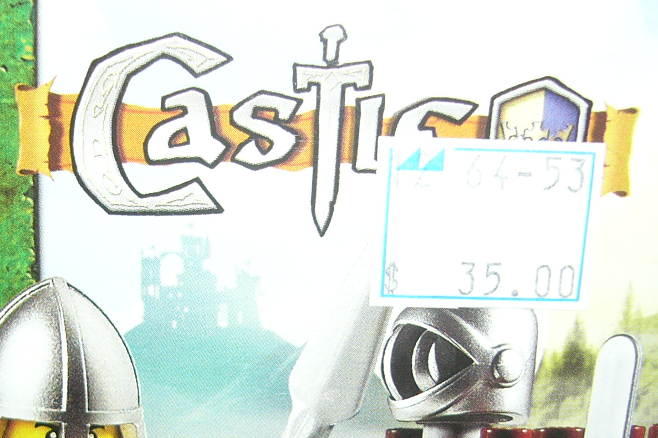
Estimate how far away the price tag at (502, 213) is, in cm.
13.4
